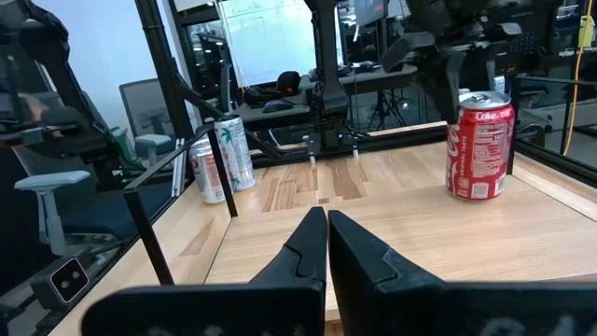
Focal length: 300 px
Point (569, 27) lies at roughly 89 inches from the camera.
The image puts point (238, 74) at a depth of 132 inches.
Of point (385, 172) and point (514, 266), the one sitting further away is point (385, 172).
The camera is separated from point (117, 218) by 53 inches.
Relative to the camera, point (567, 180) sits at a depth of 19 inches.
Straight-line distance, point (514, 266) to point (569, 27): 116 inches.
